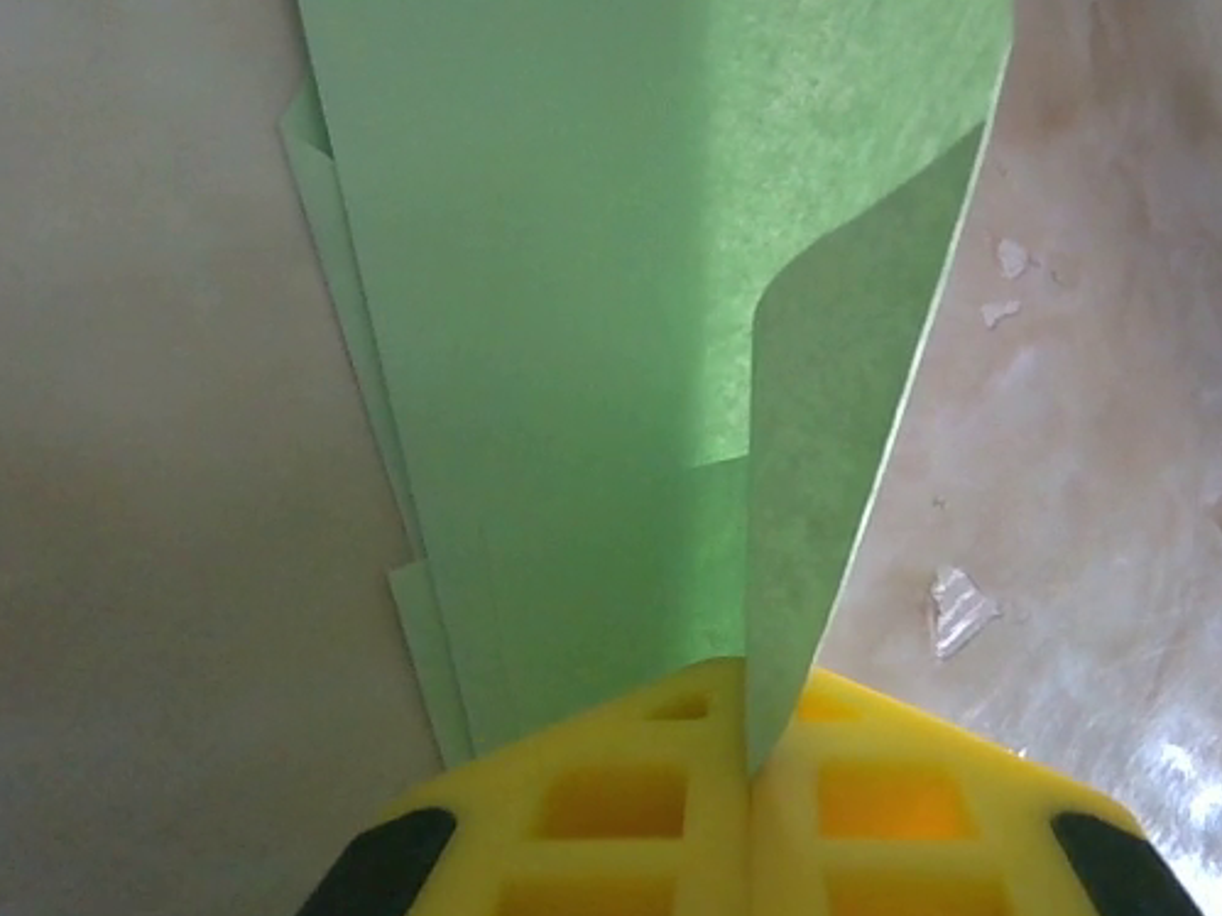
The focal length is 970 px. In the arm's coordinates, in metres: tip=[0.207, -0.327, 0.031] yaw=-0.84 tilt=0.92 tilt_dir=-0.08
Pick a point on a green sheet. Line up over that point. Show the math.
Green sheet: pixel (652, 20)
Spot straight below the gripper: (651, 685)
Offset right in the picture ≈ -0.001 m
Offset up in the picture ≈ 0.076 m
Picture right, in the arm's axes = (cos(yaw), sin(yaw)) = (cos(-0.84), sin(-0.84)) = (0.667, -0.745)
Picture up, in the arm's axes = (-sin(yaw), cos(yaw)) = (0.745, 0.667)
Move = offset right × picture right + offset up × picture up = -0.001 × (0.667, -0.745) + 0.076 × (0.745, 0.667) = (0.056, 0.051) m
Target = tip + move = (0.207, -0.327) + (0.056, 0.051) = (0.263, -0.276) m
Length of the move = √(0.056² + 0.051²) = 0.076 m
Already lined up (within 0.02 m)? 0.076 ≥ 0.02, so no
